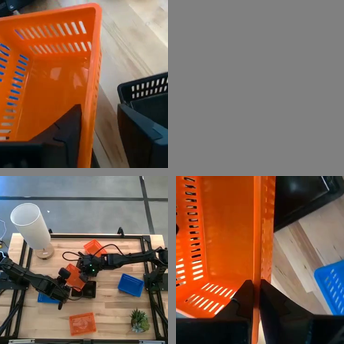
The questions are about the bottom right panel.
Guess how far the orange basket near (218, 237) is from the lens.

roughly 17.3 cm

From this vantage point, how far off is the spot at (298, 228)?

roughly 23.3 cm

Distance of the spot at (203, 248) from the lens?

roughly 18.1 cm

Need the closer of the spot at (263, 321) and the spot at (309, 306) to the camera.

the spot at (263, 321)

